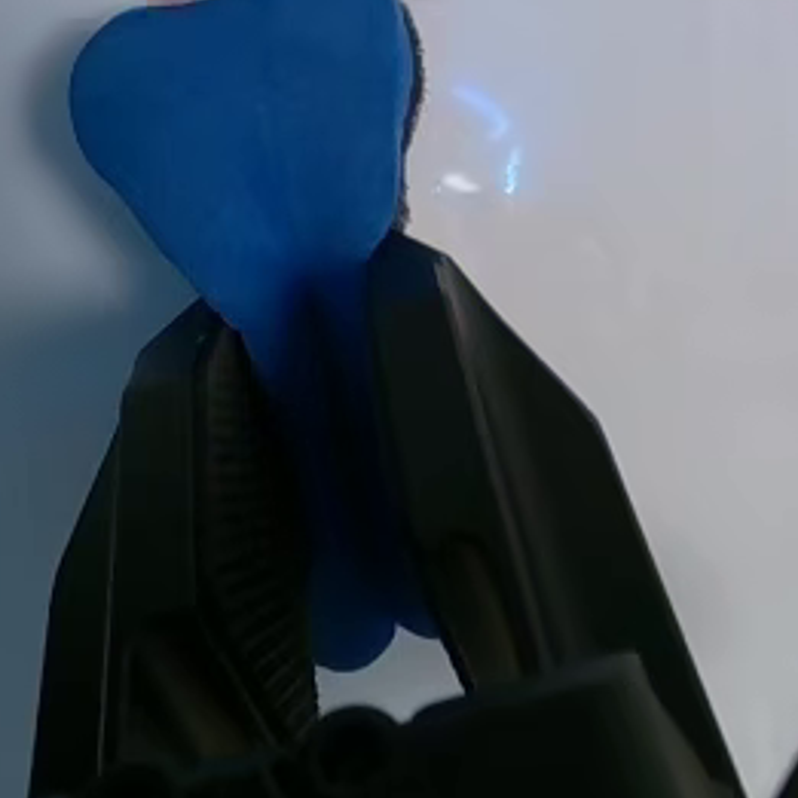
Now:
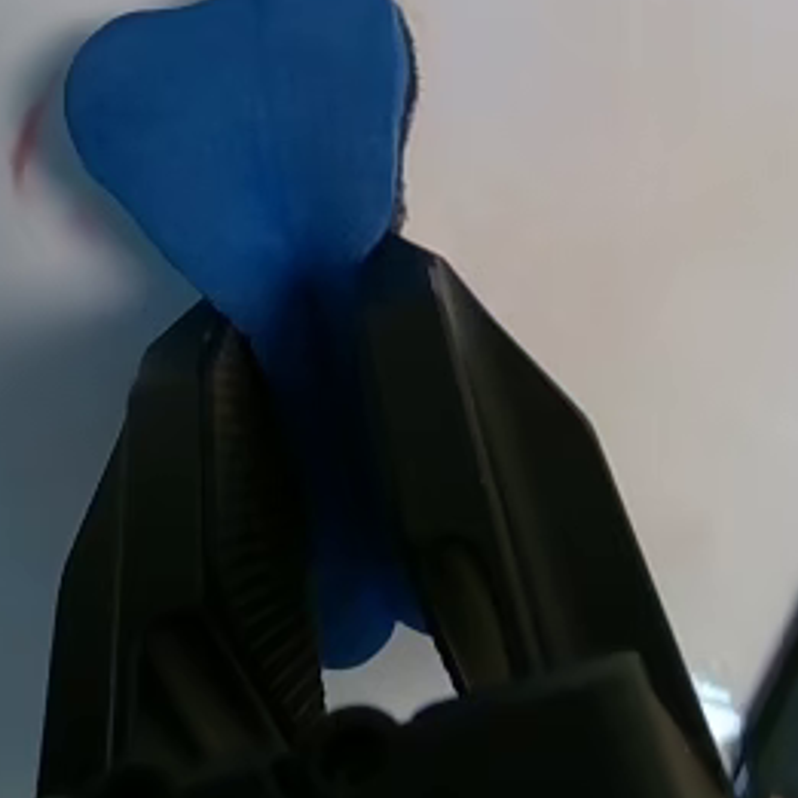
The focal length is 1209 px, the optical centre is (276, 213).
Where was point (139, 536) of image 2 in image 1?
on the gripper
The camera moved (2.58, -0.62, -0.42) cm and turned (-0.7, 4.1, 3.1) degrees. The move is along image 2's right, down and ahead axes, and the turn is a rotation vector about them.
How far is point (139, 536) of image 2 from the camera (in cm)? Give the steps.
Same point in image 1: it moves with the camera, so can't triangulate
Estimated depth ≈ 9.7 cm
